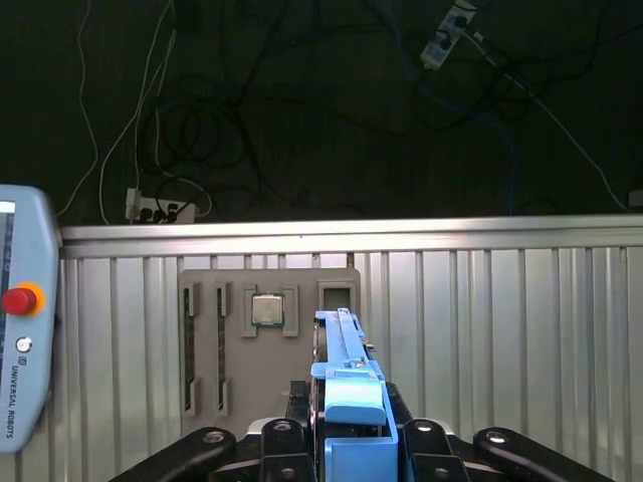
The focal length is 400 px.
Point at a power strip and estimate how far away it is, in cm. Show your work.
Location: (142, 210)
Edge pixels: (125, 203), (195, 217)
Size in pixels = sqrt((195 - 125)^2 + (217 - 203)^2) = 71 px
True size: about 22.8 cm
Distance = focal length * true size / size in pixels = 400 * 22.8 / 71 = 128.5 cm
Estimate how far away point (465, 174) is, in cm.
129.3
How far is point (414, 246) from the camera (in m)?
0.460
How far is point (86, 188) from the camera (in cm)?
129.9
